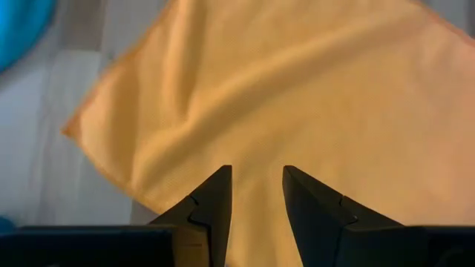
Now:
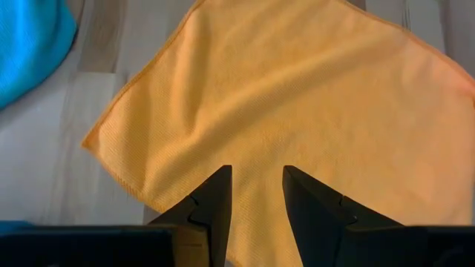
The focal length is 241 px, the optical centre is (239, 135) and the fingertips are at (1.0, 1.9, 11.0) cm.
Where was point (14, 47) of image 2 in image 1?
out of view
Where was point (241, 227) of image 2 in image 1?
[239, 224]
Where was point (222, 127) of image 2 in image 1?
[218, 116]
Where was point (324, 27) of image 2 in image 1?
[334, 2]
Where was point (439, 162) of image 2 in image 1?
[458, 157]
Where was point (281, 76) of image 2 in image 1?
[285, 57]
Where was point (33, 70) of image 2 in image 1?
[3, 47]
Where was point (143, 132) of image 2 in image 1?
[131, 119]
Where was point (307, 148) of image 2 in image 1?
[311, 141]
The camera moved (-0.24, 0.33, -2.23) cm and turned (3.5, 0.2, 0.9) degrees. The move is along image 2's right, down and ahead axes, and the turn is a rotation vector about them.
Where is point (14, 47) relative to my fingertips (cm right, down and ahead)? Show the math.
Same point in image 1: out of view, so can't triangulate
Estimated depth ≈ 21.4 cm
Right of the camera ≈ -20.2 cm
Down from the camera ≈ -7.9 cm
From the fingertips = (right, down, depth) − fingertips = (-20.2, -7.9, 21.4) − (1.0, 1.9, 11.0) = (-21.2, -9.8, 10.4) cm
Is that point where the fingertips would close? no
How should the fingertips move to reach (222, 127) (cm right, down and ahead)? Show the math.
Same point in image 1: (218, 116)
Lens distortion: small
Without the rotation = (218, 116) rotated by (-3.5, -0.2, -0.9) degrees = (217, 131)
Disparity in x = 217 − 222 = -5 px, too small to triangulate
Estimated depth ≈ 22.8 cm
Right of the camera = (x − centre x) × depth / focal length = (222 − 239) × 22.8 / 241 = -1.6 cm
Down from the camera = (y − centre y) × depth / focal length = (127 − 135) × 22.8 / 241 = -0.8 cm
From the fingertips = (right, down, depth) − fingertips = (-1.6, -0.8, 22.8) − (1.0, 1.9, 11.0) = (-2.6, -2.7, 11.8) cm
Is that point where the fingertips would close? no
